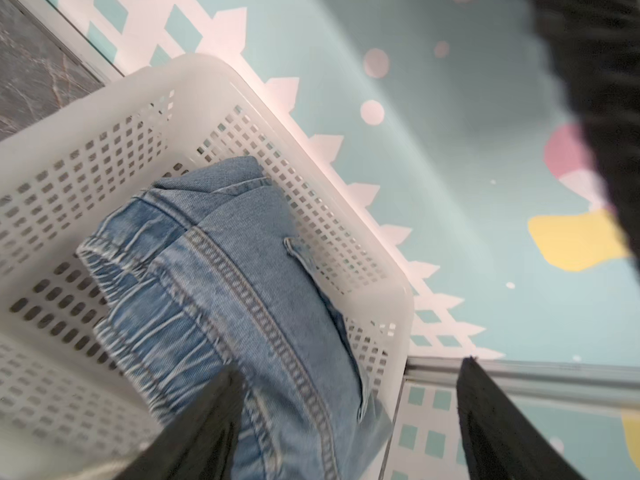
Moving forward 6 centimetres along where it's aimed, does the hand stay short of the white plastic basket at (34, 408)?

No.

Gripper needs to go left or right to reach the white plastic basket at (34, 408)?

Left.

